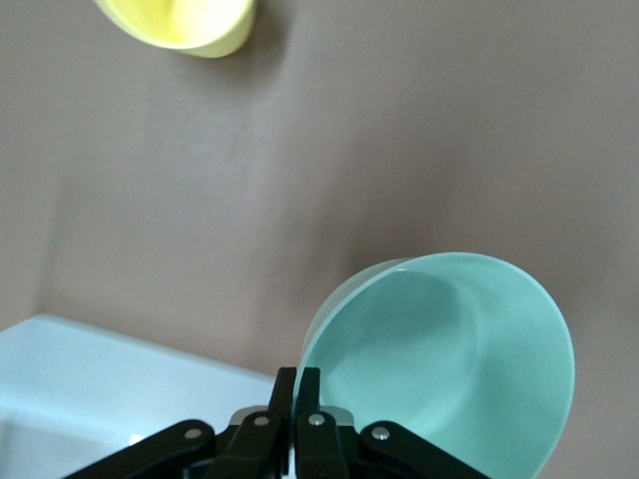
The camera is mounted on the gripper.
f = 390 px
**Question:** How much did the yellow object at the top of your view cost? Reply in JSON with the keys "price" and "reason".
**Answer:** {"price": null, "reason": "I can't tell what it cost from a photo."}

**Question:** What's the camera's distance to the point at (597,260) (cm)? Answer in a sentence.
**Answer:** From where the picture was taken, the point at (597,260) is about 29.7 centimetres away.

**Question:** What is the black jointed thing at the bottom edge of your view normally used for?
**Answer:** It is normally used for grasping and holding objects.

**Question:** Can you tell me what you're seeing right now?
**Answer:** I see a mint-green round container right by my black gripper, part of a yellow one at the top, and a pale white container at the lower left, all on a greyish-beige surface.

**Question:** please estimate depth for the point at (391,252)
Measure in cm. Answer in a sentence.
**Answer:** The scene depth at the point at (391,252) is 28.6 centimetres.

